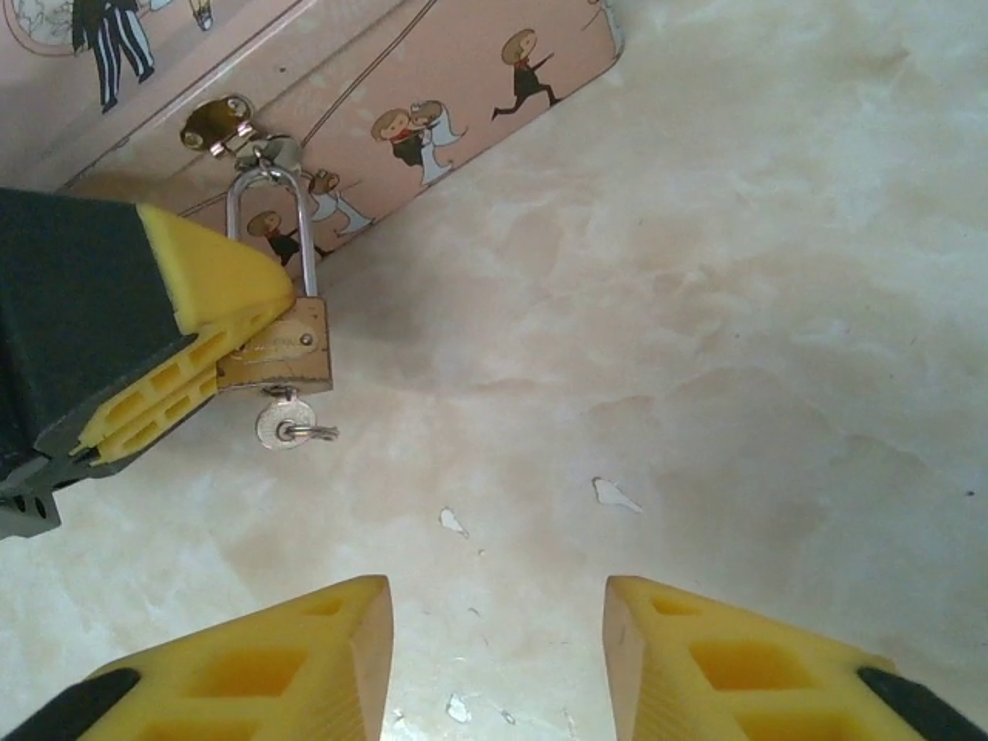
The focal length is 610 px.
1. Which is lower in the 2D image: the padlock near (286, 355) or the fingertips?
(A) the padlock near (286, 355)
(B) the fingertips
B
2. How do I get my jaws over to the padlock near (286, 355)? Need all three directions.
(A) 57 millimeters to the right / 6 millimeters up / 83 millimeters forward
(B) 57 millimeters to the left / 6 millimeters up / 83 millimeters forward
B
